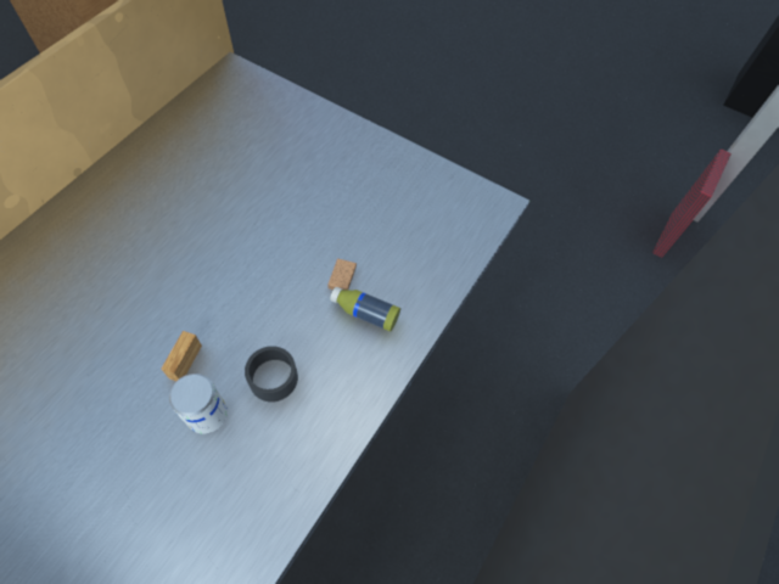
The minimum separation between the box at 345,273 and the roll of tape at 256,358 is 17 cm.
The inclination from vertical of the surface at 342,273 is 90 degrees.
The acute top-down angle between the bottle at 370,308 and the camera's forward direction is 70 degrees.
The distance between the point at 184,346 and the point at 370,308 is 35 cm.
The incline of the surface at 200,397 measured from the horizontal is 0 degrees.
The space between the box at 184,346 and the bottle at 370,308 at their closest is 26 cm.
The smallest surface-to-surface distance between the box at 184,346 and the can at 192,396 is 4 cm.
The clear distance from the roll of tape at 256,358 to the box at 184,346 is 11 cm.
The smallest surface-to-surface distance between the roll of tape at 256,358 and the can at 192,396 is 5 cm.
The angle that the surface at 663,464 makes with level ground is 90 degrees.
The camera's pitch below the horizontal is 60 degrees.
